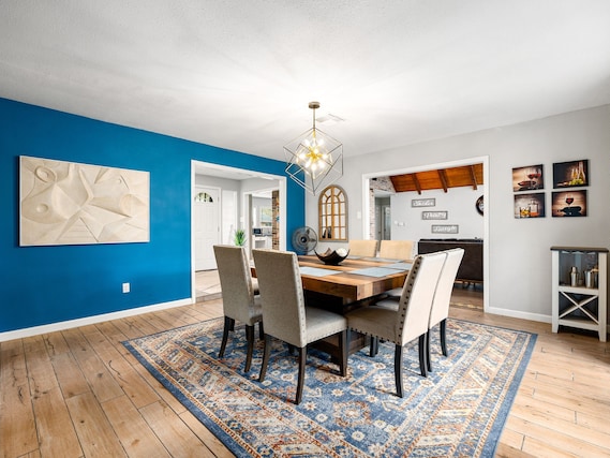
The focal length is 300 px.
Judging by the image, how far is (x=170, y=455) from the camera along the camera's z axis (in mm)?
1428

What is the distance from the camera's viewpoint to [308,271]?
2.38 meters

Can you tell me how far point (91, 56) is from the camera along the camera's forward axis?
2.12m

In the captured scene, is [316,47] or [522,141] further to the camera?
[522,141]

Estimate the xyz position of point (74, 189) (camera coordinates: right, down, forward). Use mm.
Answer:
(-2416, -416, 3186)

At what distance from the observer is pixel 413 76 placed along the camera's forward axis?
7.76ft

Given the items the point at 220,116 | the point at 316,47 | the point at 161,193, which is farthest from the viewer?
the point at 161,193

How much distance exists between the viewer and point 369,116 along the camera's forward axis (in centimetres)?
326

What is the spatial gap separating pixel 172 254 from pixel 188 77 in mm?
2376

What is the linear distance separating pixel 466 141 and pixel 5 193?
16.5 feet

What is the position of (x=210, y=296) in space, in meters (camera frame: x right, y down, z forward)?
(-1.42, 1.02, 4.56)

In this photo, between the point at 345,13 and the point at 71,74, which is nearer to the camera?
the point at 345,13

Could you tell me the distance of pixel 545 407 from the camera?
1769 mm

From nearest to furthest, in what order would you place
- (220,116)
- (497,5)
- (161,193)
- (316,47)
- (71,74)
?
(497,5)
(316,47)
(71,74)
(220,116)
(161,193)

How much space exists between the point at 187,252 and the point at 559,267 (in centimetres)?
438

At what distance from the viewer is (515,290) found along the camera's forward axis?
11.5ft

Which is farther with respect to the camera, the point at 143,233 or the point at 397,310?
the point at 143,233

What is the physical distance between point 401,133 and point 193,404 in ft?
11.9

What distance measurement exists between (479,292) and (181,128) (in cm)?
498

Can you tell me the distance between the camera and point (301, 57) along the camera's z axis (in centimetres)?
211

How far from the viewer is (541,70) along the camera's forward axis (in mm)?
2280

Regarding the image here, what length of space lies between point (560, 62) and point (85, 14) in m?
3.13

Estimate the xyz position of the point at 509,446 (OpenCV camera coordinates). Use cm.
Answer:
(100, 107, 146)
